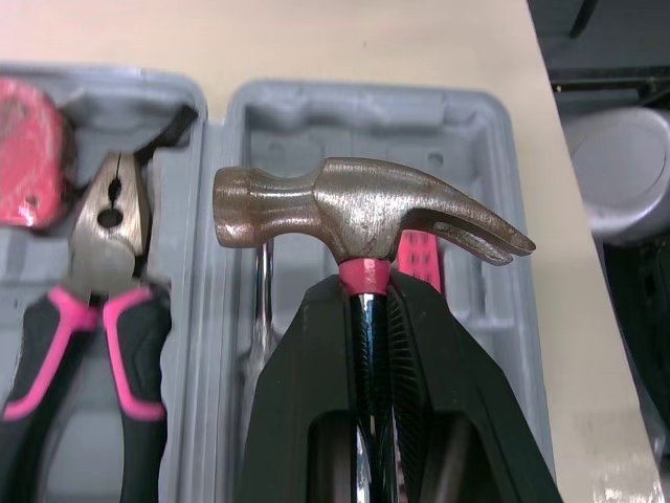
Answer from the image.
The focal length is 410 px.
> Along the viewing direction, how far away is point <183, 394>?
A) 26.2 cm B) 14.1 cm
B
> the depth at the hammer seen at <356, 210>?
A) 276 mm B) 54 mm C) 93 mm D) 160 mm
C
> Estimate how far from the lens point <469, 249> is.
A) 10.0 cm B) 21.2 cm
A
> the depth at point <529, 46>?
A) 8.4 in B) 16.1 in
A
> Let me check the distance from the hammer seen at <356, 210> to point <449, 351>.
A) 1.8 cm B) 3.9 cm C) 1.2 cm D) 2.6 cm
B
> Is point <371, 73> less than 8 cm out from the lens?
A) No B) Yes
A
